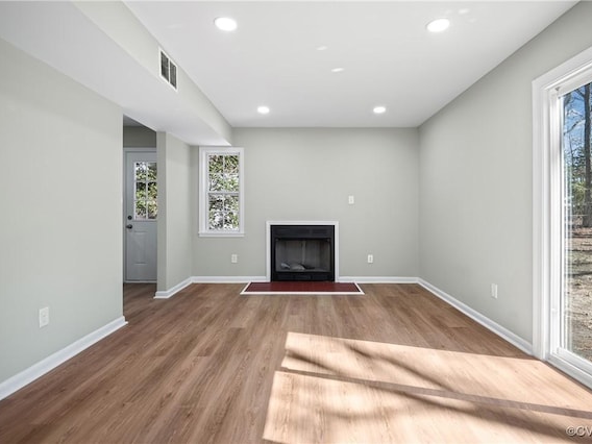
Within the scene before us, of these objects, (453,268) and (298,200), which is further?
(298,200)

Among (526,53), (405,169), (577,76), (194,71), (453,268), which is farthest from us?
(405,169)

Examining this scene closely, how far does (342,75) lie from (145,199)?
11.9 feet

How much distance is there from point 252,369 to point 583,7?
3.13 meters

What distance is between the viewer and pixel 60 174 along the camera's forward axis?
2.29m

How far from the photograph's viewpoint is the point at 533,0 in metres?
1.94

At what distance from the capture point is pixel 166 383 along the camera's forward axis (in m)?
1.99

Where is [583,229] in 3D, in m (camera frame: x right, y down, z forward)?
(1.92, 0.05, 2.06)

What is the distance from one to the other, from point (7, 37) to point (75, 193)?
106 centimetres

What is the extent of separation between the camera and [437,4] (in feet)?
6.47

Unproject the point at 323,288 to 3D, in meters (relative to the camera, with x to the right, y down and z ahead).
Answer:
(0.40, 0.96, 4.51)

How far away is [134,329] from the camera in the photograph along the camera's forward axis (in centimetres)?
294

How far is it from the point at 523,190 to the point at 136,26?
10.1 feet

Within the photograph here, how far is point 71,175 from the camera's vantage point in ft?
7.86

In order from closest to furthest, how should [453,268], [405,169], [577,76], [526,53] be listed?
[577,76], [526,53], [453,268], [405,169]

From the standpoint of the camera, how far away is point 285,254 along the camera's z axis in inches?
200

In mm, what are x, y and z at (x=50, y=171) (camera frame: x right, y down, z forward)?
(-1720, -354, 2195)

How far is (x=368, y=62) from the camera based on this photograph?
2.73 m

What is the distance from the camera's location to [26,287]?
2.00 m

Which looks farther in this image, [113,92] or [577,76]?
[113,92]

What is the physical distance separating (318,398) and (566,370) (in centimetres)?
170

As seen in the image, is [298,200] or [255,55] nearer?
[255,55]

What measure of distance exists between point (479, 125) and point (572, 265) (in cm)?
158
